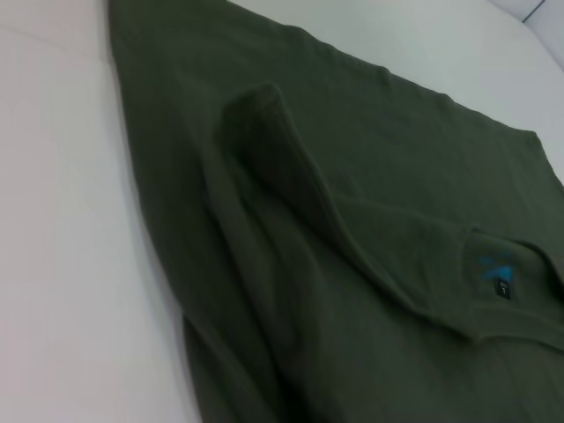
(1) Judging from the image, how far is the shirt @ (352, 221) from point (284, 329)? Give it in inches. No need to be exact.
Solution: 4 inches
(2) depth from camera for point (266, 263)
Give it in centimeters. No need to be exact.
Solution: 26 centimeters
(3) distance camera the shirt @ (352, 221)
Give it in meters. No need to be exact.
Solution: 0.33 meters
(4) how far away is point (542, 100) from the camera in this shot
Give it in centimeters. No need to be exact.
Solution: 78 centimeters
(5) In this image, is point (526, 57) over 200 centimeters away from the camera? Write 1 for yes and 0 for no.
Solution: 0
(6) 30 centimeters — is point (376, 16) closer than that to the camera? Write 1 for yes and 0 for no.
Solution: 0
